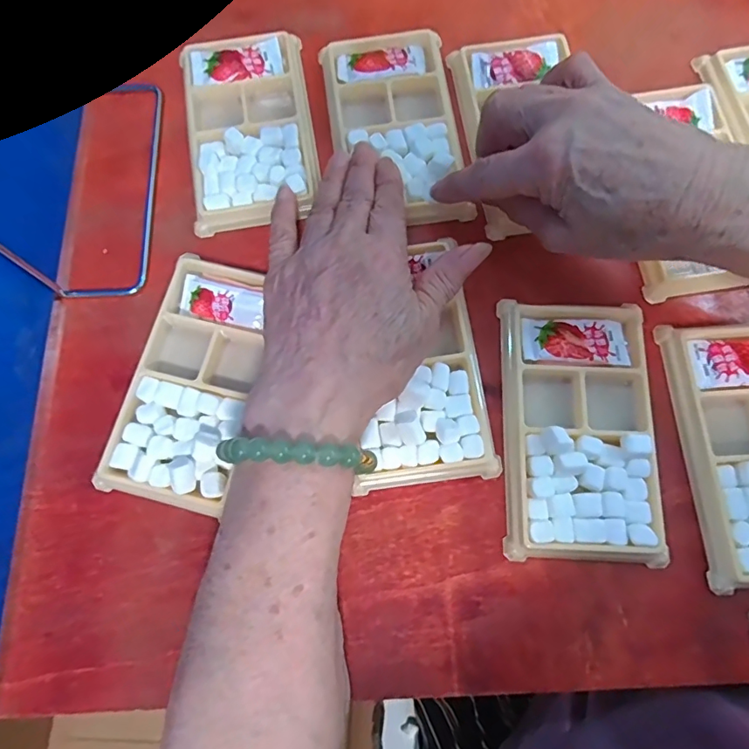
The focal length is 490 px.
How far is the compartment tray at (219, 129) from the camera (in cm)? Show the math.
Edges: (233, 38), (260, 225)
Actual size ≈ 11.7 cm
Size in the image = sqrt((260 - 233)^2 + (225 - 38)^2) = 189 px
Distance from the camera = focal length * actual size / size in the image = 490 * 11.7 / 189 = 30.3 cm
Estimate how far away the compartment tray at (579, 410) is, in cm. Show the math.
Edges: (579, 305), (586, 560)
Actual size ≈ 13.3 cm
Size in the image = sqrt((586 - 579)^2 + (560 - 305)^2) = 255 px
Distance from the camera = focal length * actual size / size in the image = 490 * 13.3 / 255 = 25.6 cm
